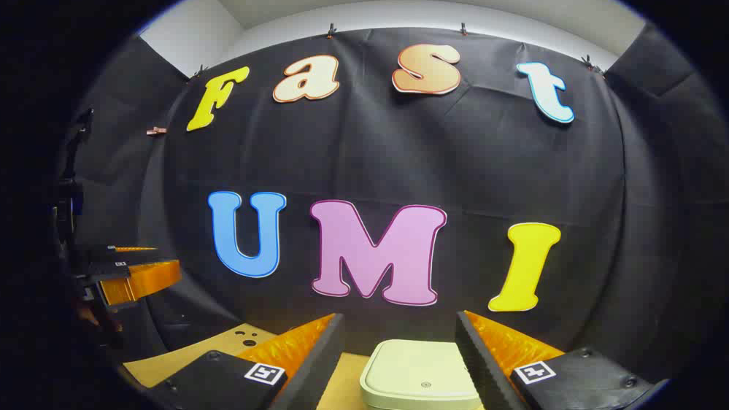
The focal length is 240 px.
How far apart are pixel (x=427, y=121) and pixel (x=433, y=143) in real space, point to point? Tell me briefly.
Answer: That's roughly 0.069m.
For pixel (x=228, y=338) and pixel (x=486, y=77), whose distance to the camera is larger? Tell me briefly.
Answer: That would be pixel (x=228, y=338).
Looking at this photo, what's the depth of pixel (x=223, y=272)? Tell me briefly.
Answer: 0.708m, roughly.
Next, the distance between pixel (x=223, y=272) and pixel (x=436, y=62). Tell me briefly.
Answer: The distance is about 1.041m.
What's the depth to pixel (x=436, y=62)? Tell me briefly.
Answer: That's 0.536m.
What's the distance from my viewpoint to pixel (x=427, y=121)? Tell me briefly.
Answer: It's 0.549m away.
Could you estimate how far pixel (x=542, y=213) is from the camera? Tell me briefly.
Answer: It's roughly 0.479m from the lens.
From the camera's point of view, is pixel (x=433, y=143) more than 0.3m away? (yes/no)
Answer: Yes
